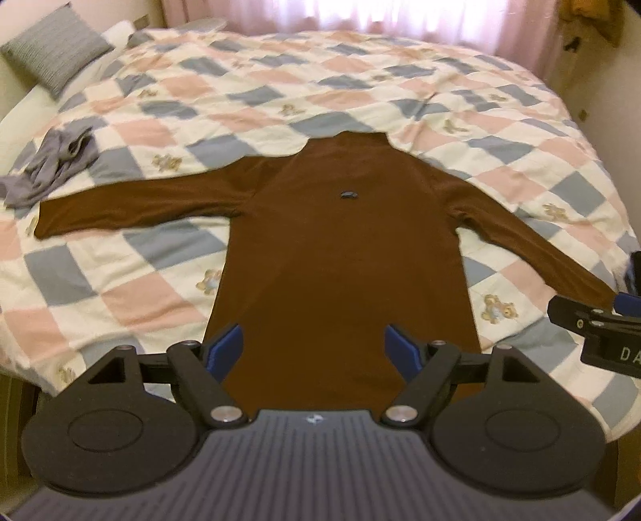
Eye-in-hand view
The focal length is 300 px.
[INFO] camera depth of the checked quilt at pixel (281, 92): 0.759 m.
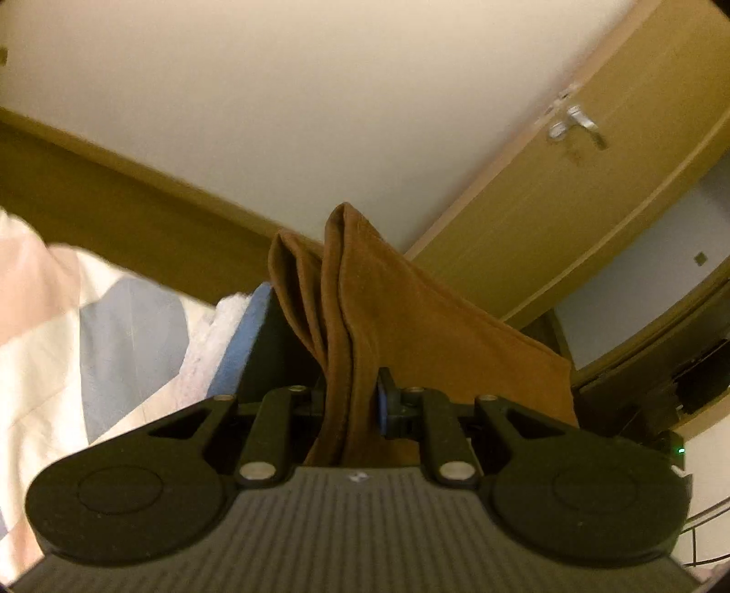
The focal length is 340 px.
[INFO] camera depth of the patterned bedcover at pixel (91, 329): 0.239 m.
